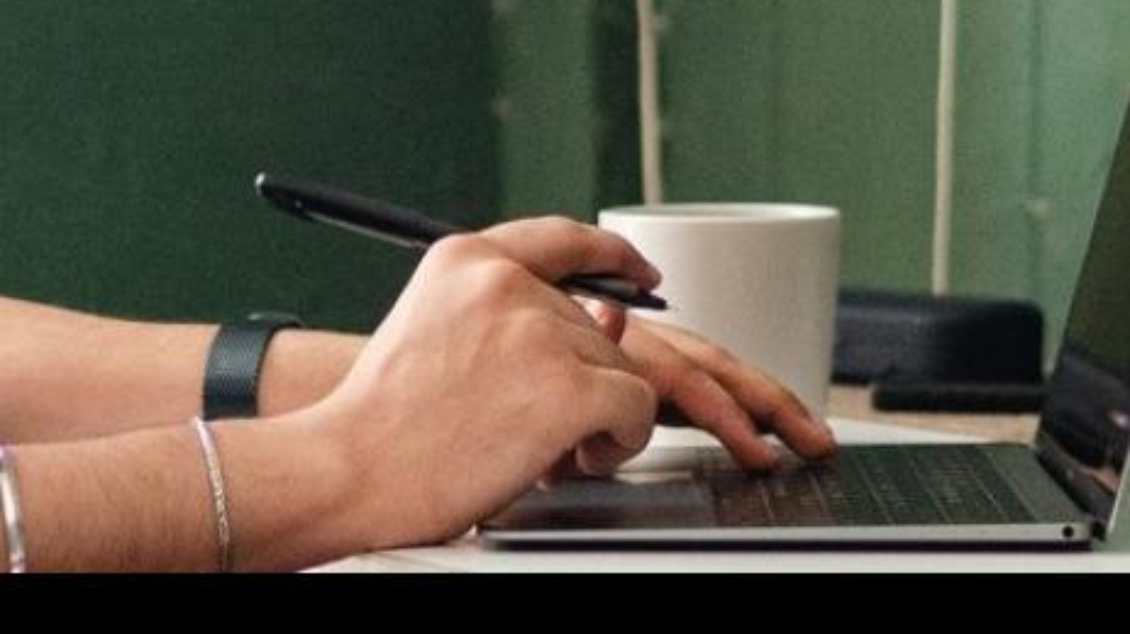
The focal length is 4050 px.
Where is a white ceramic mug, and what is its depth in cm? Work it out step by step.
Position in the image: (748, 281)
Opposite edges: (606, 208), (833, 342)
Apparent span = sqrt((833 - 606)^2 + (342 - 208)^2) = 264 px
Real span: about 9.4 cm
Depth = focal length * real span / apparent span = 4050 * 9.4 / 264 = 144.2 cm
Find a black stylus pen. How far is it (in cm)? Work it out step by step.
Position in the image: (416, 232)
Opposite edges: (255, 184), (665, 306)
Apparent span = sqrt((665 - 255)^2 + (306 - 184)^2) = 428 px
Real span: about 15.2 cm
Depth = focal length * real span / apparent span = 4050 * 15.2 / 428 = 143.8 cm
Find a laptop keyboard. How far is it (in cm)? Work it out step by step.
Position in the image: (870, 488)
Opposite edges: (711, 491), (1011, 486)
Apparent span = sqrt((1011 - 711)^2 + (491 - 486)^2) = 300 px
Real span: about 9.7 cm
Depth = focal length * real span / apparent span = 4050 * 9.7 / 300 = 130.9 cm
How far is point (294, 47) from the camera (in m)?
1.841
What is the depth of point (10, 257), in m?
1.729
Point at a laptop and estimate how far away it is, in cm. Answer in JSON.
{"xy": [1079, 384], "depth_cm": 136.4}
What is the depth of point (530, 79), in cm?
194.9
